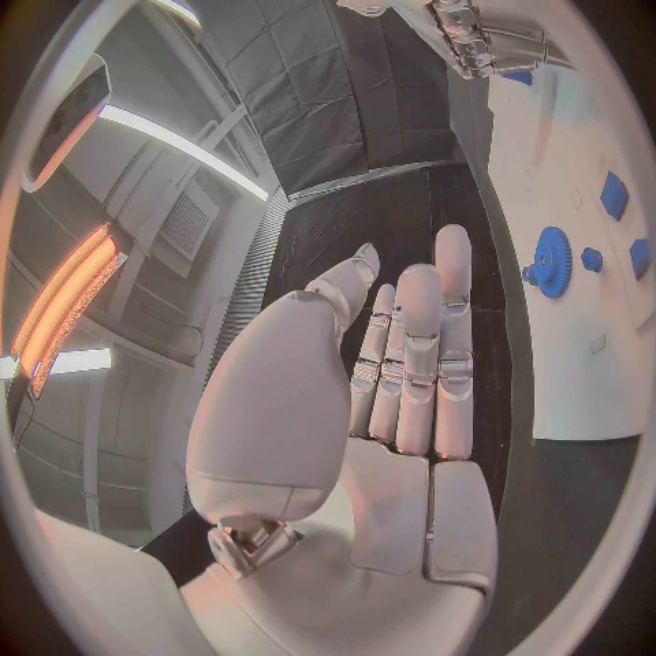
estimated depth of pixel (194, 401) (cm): 119.9
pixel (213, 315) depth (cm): 138.4
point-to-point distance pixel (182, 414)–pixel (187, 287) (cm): 92.7
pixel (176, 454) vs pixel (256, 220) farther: pixel (256, 220)
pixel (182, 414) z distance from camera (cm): 116.9
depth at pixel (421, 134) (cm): 80.6
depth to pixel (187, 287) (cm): 143.7
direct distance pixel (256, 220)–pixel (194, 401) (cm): 139.3
